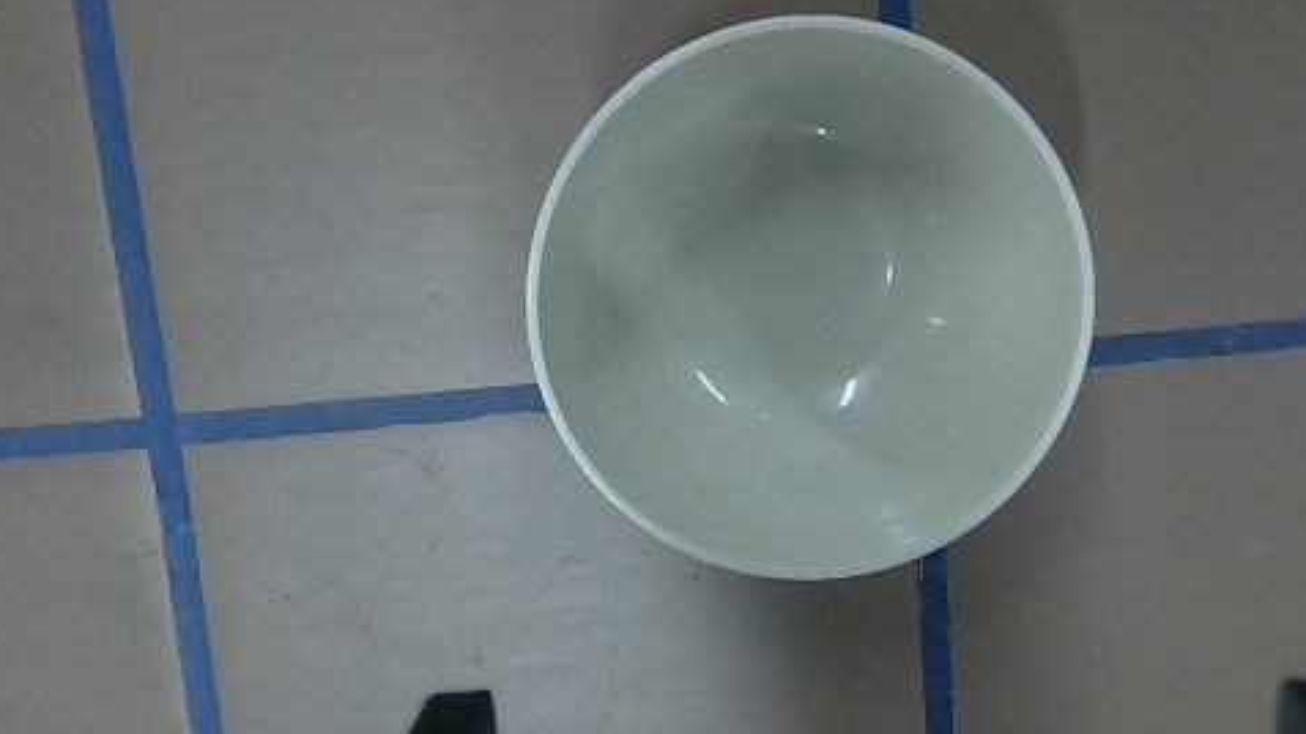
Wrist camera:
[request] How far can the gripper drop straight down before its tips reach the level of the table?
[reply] approx. 24.9 centimetres
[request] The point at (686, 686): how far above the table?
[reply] approx. 0.0 centimetres
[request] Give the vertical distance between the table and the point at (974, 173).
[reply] approx. 3.7 centimetres
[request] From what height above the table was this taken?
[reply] approx. 39.6 centimetres
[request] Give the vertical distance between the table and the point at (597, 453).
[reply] approx. 6.4 centimetres
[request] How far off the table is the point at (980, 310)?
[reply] approx. 2.7 centimetres
